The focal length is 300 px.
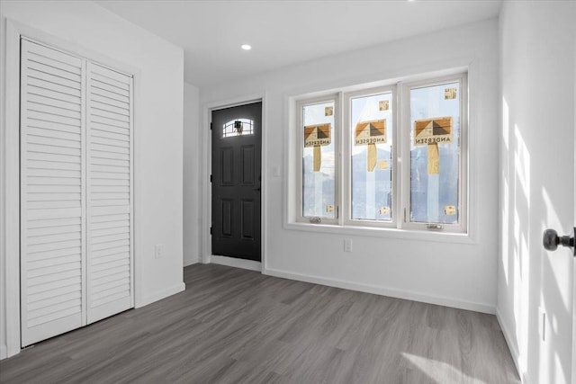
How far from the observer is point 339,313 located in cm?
259

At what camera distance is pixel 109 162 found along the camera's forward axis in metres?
2.53

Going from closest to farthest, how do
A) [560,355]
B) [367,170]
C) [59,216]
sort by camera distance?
[560,355] < [59,216] < [367,170]

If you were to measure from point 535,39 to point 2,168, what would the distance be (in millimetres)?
3059

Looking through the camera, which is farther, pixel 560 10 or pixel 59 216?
pixel 59 216

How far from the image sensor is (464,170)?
9.09 ft

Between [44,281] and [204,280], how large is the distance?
1.67m

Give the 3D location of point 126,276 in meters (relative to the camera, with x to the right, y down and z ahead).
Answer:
(-1.43, 0.75, 2.67)

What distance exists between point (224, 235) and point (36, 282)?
2357mm

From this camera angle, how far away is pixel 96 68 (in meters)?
2.43

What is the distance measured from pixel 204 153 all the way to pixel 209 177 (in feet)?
1.17

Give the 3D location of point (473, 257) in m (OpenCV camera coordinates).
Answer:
(1.61, 0.57, 2.62)

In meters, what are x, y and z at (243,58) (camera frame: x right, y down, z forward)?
(-0.50, -1.50, 3.38)

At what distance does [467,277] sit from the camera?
8.68 feet

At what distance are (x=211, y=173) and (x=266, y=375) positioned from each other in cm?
314

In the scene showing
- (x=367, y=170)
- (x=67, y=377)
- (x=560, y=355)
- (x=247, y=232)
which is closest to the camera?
(x=560, y=355)

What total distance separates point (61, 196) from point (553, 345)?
2911mm

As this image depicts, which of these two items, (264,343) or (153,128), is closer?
(264,343)

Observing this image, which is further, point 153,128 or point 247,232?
point 247,232

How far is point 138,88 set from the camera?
8.98 feet

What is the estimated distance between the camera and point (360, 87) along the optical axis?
3260 mm

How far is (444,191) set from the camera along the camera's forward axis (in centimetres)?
288

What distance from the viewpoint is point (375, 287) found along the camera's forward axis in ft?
10.1
